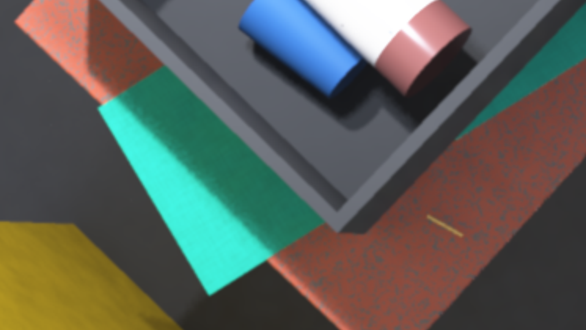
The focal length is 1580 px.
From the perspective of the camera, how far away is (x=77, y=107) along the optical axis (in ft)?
8.343

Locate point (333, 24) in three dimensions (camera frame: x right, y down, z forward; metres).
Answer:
(0.038, -0.131, 1.469)

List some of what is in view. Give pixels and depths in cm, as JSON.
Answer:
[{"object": "cup", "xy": [300, 38], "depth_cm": 151.0}]

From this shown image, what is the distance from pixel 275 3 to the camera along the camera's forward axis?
1.511 metres

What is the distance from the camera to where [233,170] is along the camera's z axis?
5.233ft

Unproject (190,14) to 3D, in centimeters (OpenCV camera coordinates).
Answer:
(-10.4, -15.3, 160.8)

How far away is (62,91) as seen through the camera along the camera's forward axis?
2548mm

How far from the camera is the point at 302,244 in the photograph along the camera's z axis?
5.192ft

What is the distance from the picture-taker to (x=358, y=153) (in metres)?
1.575

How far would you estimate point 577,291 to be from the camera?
94.85 inches

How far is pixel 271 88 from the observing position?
1.592 meters
